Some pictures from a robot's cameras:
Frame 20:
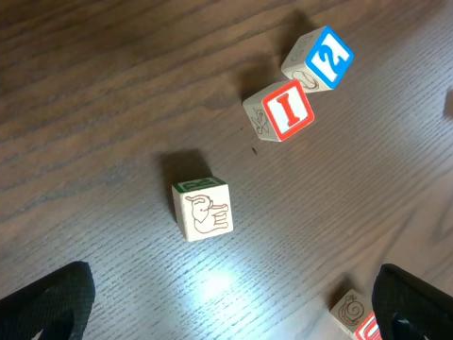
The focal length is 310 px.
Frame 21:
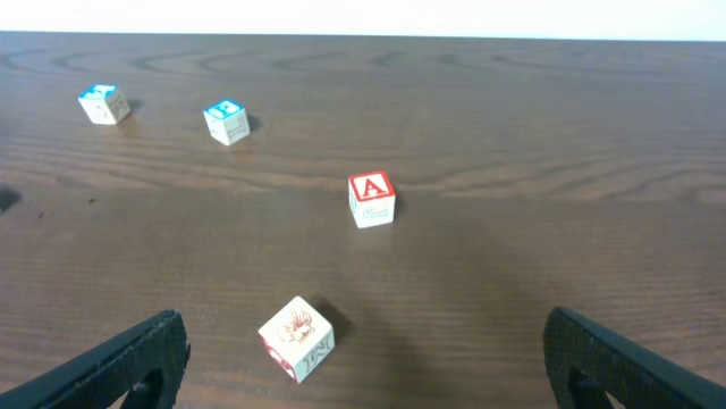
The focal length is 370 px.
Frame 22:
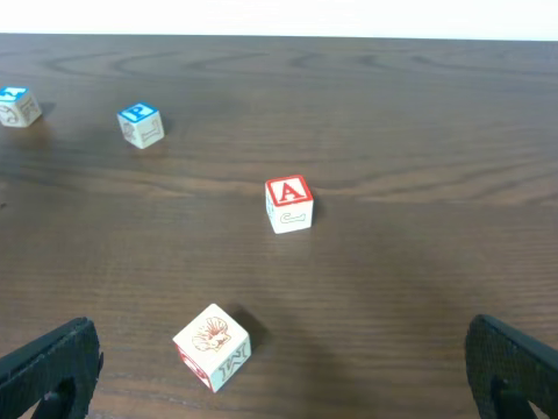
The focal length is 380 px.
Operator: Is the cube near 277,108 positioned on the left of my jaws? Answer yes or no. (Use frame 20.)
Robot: No.
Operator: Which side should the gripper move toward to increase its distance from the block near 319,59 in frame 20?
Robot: left
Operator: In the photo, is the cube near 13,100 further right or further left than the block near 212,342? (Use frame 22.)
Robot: left
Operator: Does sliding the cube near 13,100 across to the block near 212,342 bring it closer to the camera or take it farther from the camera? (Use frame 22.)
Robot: closer
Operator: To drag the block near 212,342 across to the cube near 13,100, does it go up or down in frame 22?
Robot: up
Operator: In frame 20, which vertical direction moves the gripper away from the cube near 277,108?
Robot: down
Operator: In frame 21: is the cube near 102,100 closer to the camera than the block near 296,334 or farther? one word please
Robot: farther
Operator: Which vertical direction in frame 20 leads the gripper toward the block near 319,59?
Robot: up
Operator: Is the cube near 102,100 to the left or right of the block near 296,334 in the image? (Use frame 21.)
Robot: left
